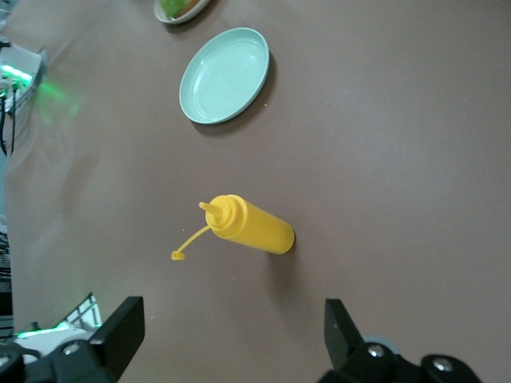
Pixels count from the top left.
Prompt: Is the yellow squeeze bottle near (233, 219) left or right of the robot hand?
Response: left

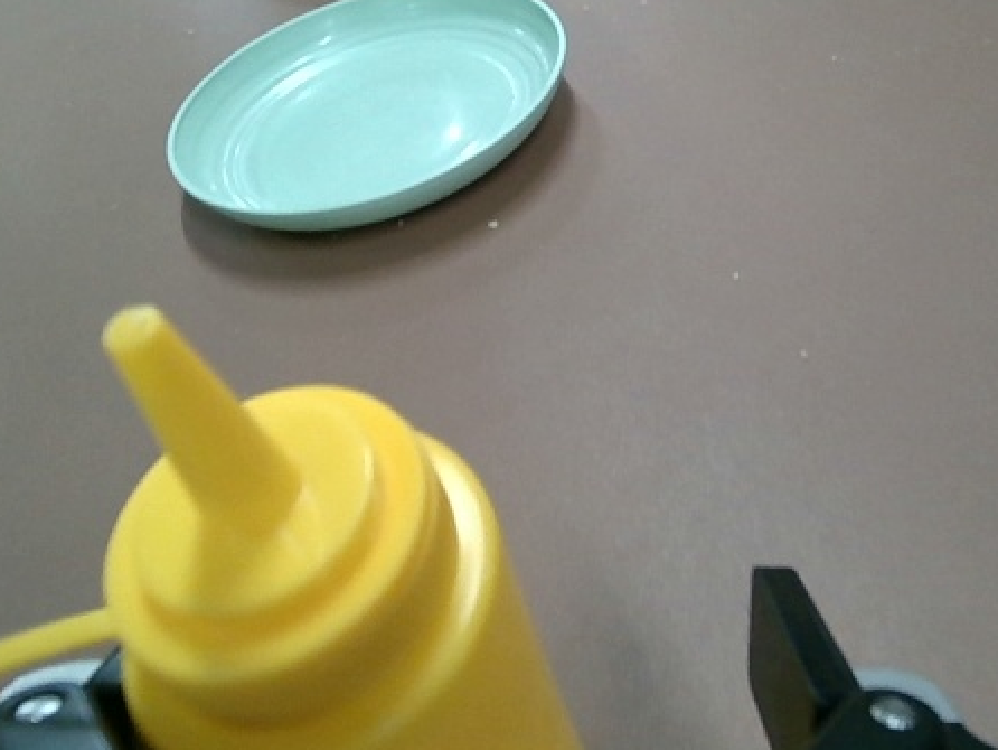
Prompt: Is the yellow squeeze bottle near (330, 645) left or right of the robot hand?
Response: left

